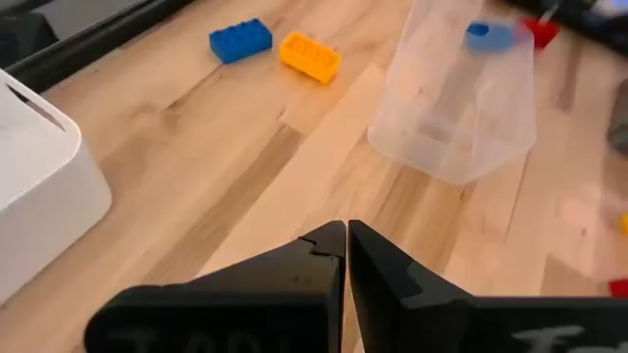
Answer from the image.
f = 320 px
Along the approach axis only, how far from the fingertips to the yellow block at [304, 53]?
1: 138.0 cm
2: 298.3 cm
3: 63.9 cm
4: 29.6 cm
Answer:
4
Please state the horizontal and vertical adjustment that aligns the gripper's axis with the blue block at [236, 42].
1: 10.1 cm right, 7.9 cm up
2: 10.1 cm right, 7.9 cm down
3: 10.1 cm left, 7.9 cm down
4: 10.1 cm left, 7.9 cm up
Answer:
4
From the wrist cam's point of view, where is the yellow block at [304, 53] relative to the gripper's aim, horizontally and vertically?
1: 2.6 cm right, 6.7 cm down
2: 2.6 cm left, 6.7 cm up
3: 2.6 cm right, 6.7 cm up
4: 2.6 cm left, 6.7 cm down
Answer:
2
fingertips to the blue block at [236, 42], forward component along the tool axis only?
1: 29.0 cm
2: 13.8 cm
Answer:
1
